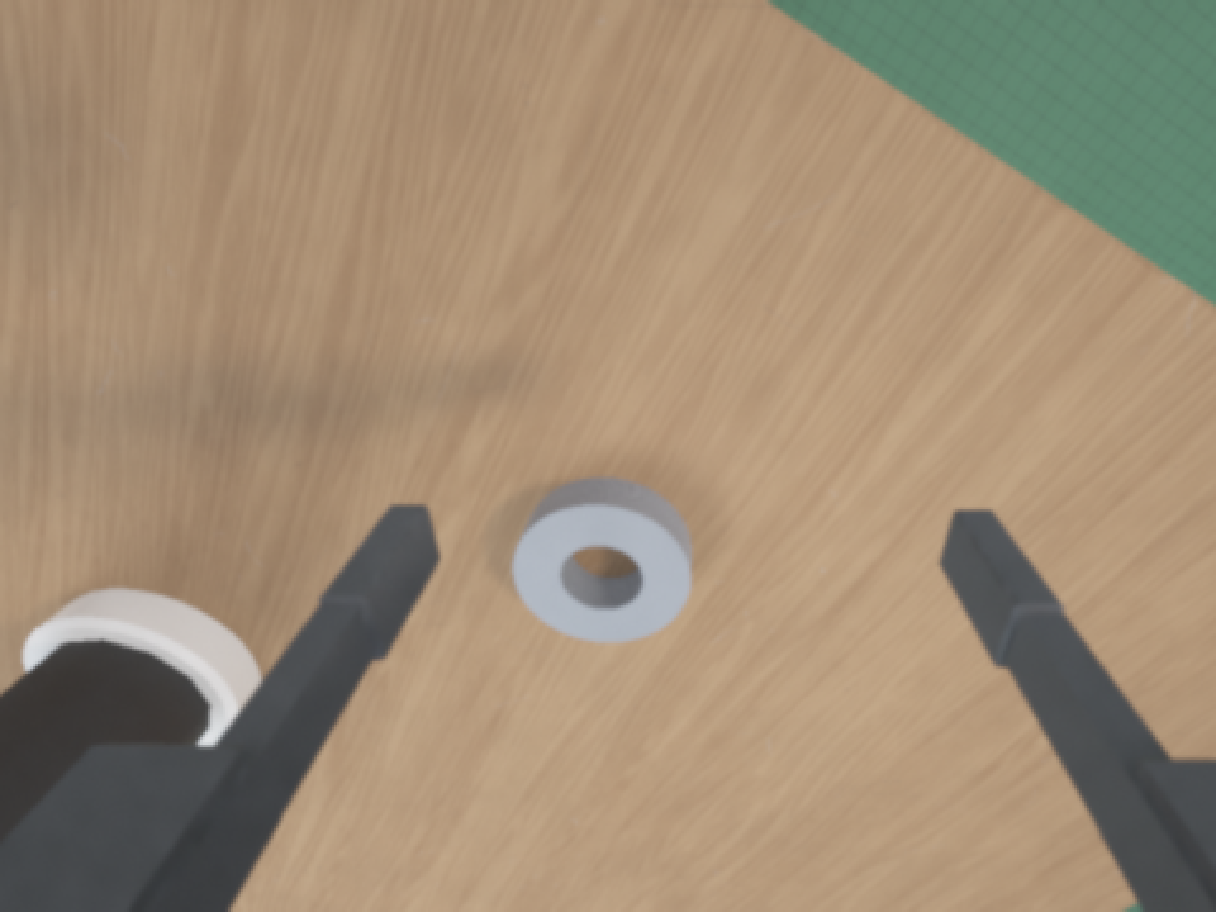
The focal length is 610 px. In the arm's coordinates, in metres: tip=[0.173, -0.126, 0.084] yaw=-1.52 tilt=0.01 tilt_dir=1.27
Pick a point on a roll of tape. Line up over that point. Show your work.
Roll of tape: pixel (591, 594)
Spot straight below the gripper: (693, 331)
Error right in the image ≈ -0.040 m
Error up in the image ≈ -0.106 m
Image right, in the arm's axes = (cos(yaw), sin(yaw)) = (cos(-1.52), sin(-1.52)) = (0.051, -0.999)
Image up, in the arm's axes = (-sin(yaw), cos(yaw)) = (0.999, 0.051)
Move = error right · image right + error up · image up = -0.040 · (0.051, -0.999) + (-0.106) · (0.999, 0.051) = (-0.108, 0.035) m
New position = tip + move = (0.173, -0.126) + (-0.108, 0.035) = (0.065, -0.091) m
Length of the move = √((-0.108)² + 0.035²) = 0.114 m
Lined up already (within 0.02 m)? 0.114 ≥ 0.02, so no
